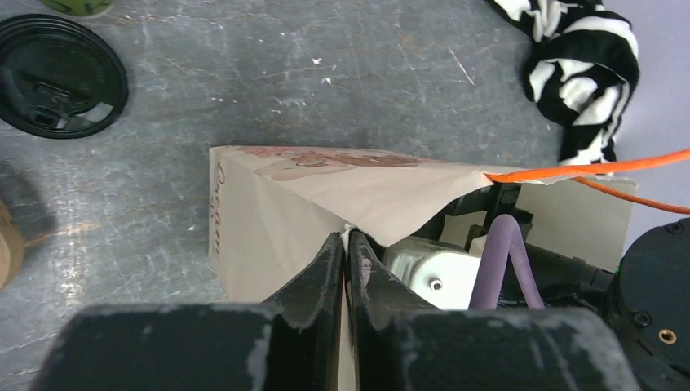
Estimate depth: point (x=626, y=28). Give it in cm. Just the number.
53.7
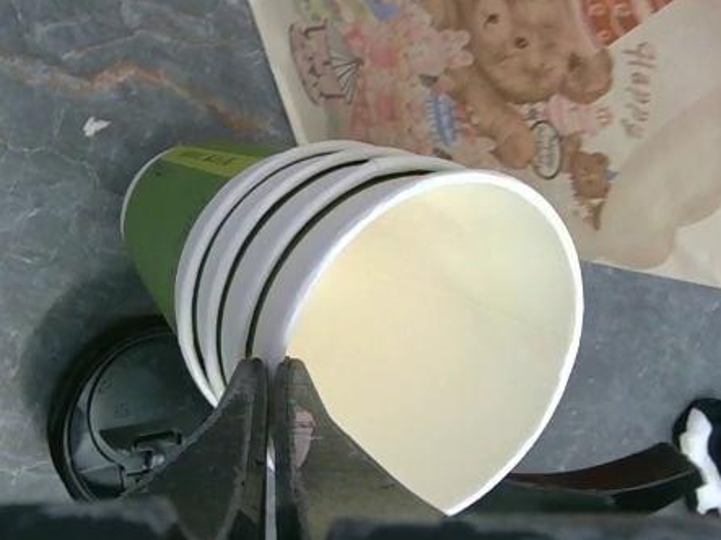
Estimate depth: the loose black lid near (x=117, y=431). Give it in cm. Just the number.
29.3
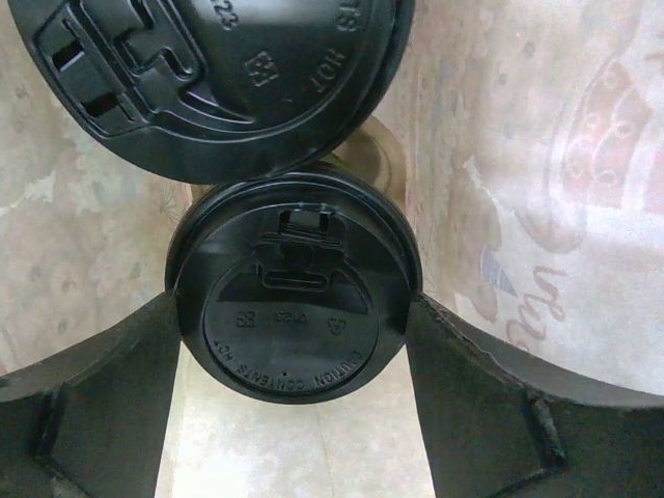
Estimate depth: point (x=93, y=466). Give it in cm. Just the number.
7.8
